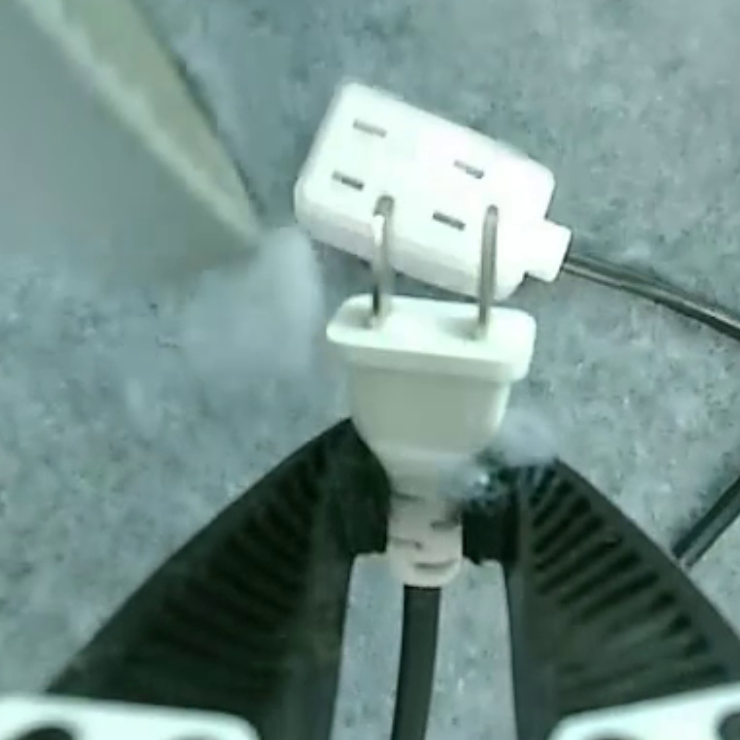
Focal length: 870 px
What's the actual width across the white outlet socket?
approximately 32 mm
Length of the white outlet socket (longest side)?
approximately 56 mm
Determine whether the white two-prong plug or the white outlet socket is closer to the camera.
the white two-prong plug
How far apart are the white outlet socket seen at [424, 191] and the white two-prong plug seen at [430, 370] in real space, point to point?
approximately 81 mm
